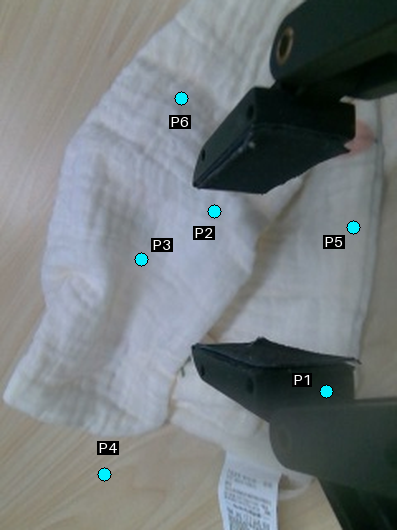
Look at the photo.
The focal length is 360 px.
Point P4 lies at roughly 21.2 cm from the camera.
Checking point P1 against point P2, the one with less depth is point P1.
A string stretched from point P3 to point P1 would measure 12.0 cm.
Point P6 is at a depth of 16.5 cm.
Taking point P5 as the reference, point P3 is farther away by 3.4 cm.
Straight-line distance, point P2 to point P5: 5.5 cm.
